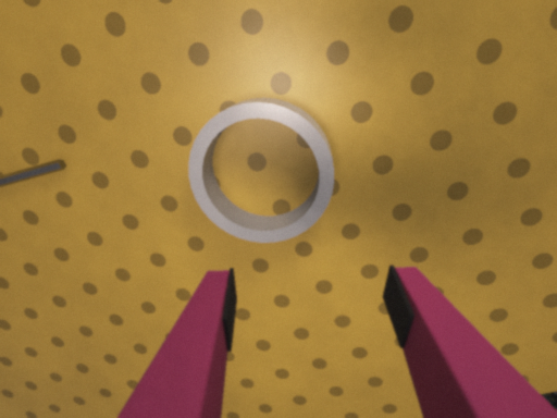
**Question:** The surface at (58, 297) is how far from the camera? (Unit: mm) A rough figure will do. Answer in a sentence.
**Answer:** The camera sees the surface at (58, 297) at a depth of 313 mm.

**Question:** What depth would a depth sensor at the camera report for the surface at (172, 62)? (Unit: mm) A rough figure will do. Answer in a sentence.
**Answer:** In this image, the depth of the surface at (172, 62) is roughly 217 mm.

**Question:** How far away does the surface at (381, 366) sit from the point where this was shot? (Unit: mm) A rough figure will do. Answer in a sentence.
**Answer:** The surface at (381, 366) appears at a camera distance of 305 mm.

